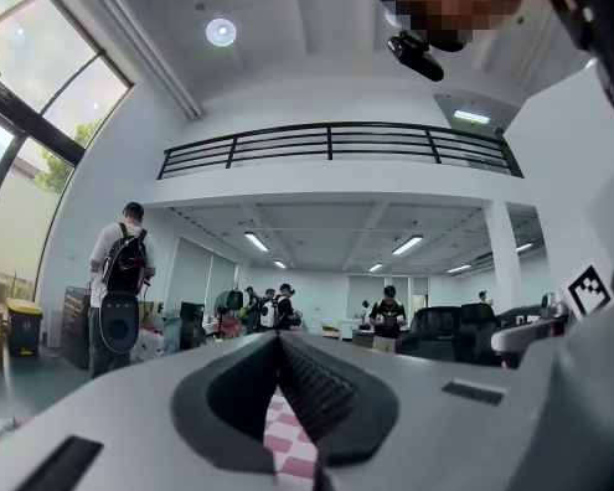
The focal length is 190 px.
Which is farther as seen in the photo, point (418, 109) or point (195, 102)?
point (195, 102)

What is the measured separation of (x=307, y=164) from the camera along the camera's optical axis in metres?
2.193

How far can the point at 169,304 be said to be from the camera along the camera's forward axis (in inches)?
126.25

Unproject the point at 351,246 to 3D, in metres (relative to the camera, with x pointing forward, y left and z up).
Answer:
(4.616, -1.097, -0.018)

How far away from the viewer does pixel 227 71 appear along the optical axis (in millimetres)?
3048

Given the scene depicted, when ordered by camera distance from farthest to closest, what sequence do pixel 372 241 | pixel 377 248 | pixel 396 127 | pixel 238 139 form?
1. pixel 377 248
2. pixel 372 241
3. pixel 238 139
4. pixel 396 127

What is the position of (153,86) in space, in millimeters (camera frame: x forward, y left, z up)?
(2152, 2840, 3158)

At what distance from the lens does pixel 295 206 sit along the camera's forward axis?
2932 millimetres

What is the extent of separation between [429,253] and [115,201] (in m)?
6.978

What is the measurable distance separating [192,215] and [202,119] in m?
2.124

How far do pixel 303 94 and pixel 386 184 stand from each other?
2.440 meters

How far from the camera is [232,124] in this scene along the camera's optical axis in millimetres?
2930

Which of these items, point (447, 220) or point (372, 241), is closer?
point (447, 220)

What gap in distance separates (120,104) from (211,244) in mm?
3866

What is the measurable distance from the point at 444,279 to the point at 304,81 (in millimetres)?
7832

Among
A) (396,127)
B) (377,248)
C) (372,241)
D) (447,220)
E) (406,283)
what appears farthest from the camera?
(406,283)

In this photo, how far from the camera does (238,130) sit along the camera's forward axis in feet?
9.378

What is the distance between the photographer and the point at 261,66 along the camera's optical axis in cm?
310.1

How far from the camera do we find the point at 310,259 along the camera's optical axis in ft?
20.315

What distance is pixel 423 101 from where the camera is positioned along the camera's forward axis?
2.698 m

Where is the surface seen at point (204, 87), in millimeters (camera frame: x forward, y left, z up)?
(3184, 2302, 3831)

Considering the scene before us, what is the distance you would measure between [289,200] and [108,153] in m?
2.927
